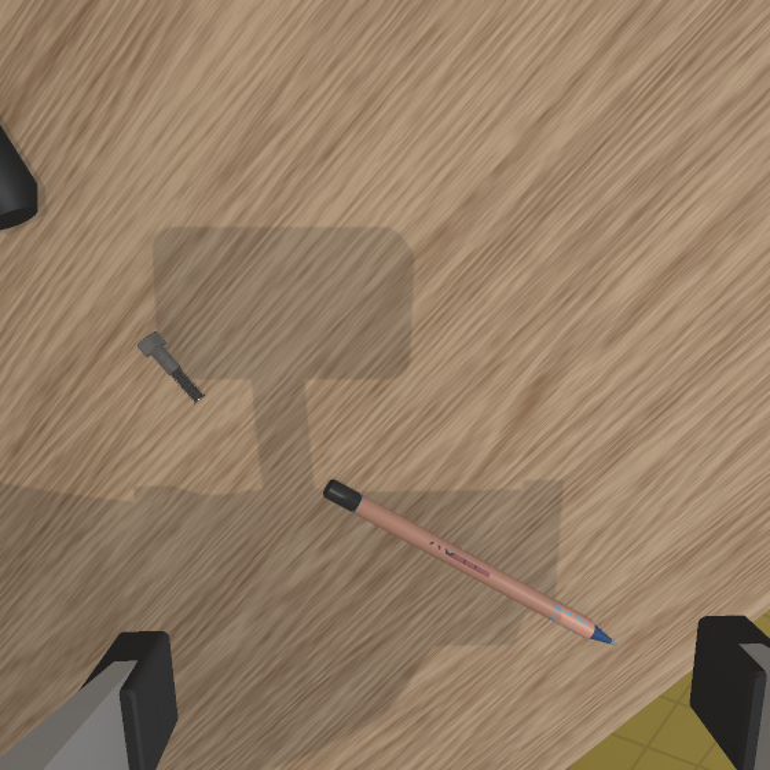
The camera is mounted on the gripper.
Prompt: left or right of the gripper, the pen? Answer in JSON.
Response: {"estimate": "right"}

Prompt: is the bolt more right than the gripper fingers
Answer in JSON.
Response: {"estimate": false}

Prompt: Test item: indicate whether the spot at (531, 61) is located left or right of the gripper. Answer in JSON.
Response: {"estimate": "right"}

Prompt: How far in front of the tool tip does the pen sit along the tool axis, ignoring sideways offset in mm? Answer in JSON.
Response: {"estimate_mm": 89}

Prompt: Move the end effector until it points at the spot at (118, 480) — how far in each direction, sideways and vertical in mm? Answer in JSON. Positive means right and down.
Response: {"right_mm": -105, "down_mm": -1}

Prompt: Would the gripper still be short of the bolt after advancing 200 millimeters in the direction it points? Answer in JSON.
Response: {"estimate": false}

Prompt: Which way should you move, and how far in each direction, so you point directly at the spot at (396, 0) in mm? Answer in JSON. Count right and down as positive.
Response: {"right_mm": -5, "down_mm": -153}

